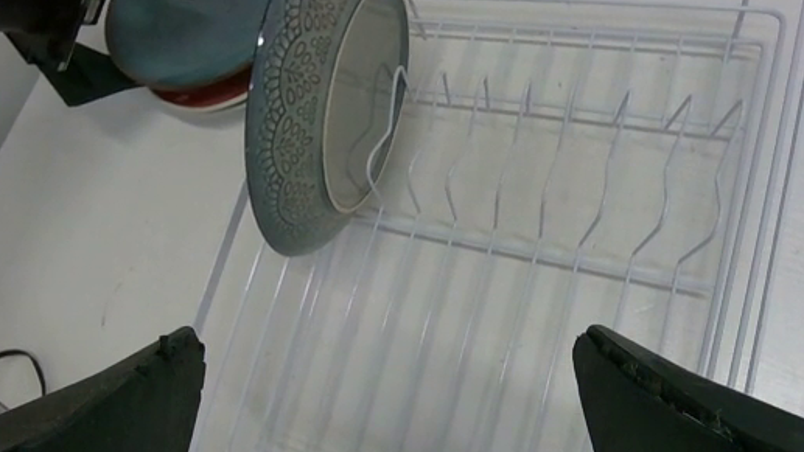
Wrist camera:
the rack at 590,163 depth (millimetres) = 433
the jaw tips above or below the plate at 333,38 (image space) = below
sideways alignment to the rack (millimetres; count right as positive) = +143
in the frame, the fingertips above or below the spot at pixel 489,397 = above
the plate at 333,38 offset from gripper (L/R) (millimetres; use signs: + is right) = -27
